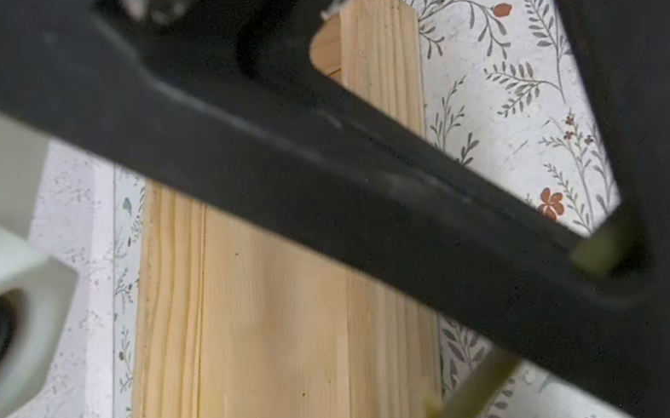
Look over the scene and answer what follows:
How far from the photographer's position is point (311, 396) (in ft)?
1.188

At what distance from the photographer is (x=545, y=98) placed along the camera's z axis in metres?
0.268

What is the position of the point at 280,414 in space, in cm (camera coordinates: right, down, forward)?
(-3.5, 12.5, 38.2)

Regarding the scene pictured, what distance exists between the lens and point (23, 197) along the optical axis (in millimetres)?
88

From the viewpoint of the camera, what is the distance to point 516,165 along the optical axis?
27.5 cm

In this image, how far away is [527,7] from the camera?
284 millimetres

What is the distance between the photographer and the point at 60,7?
0.049 meters

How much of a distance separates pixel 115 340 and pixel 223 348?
0.647ft

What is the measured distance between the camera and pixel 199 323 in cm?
45.7

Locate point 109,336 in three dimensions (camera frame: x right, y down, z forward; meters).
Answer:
(-0.228, 0.121, 0.600)

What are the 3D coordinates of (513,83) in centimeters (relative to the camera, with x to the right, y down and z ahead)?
(9.0, -6.0, 28.3)

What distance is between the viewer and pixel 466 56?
30.8cm

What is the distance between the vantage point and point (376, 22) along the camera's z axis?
0.311m
